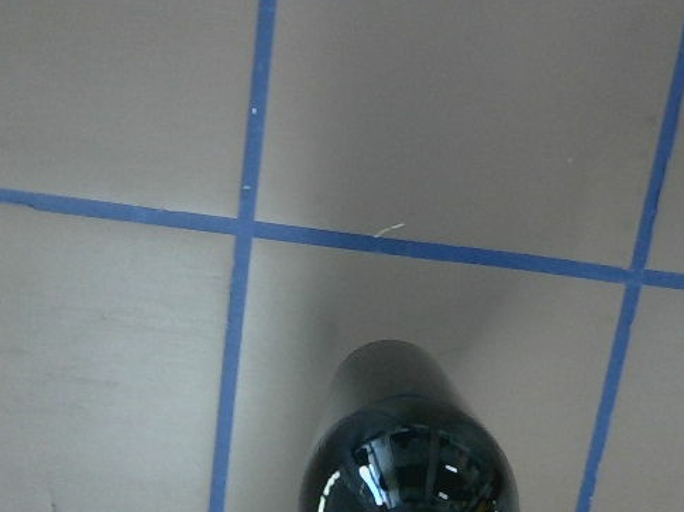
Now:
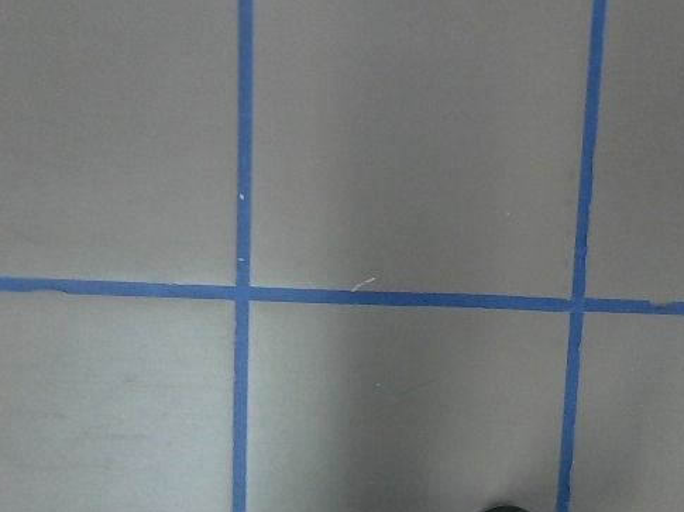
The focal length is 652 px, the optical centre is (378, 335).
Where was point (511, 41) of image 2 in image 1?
out of view
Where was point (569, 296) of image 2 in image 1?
[627, 266]
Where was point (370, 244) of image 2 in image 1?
[401, 182]
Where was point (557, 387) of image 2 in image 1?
[599, 369]
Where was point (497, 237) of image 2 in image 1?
[552, 188]
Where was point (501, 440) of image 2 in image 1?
[527, 423]
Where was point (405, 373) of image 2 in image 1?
[427, 337]
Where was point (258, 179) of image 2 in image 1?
[274, 89]
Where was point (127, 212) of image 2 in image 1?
[111, 113]
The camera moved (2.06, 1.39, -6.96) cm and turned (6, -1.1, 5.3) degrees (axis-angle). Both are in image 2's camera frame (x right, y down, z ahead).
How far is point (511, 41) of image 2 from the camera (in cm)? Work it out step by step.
Same point in image 1: out of view, so can't triangulate
Estimated depth: about 45.2 cm
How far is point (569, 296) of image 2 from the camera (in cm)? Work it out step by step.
Same point in image 1: (627, 266)
Lens distortion: small
Without the rotation = (627, 266) rotated by (-6, 1.1, -5.3) degrees = (635, 311)
Shift in x = 635 - 569 = 66 px
Pixels from centre = 635 - 378 = 257 px
Depth = (focal length * move right - pixels from centre * move ahead) / shift = (652 * 2.06 - 257 * (-6.96)) / 66 = (1343.12 - (-1788.72)) / 66 = 3131.84 / 66 = 47.5 cm
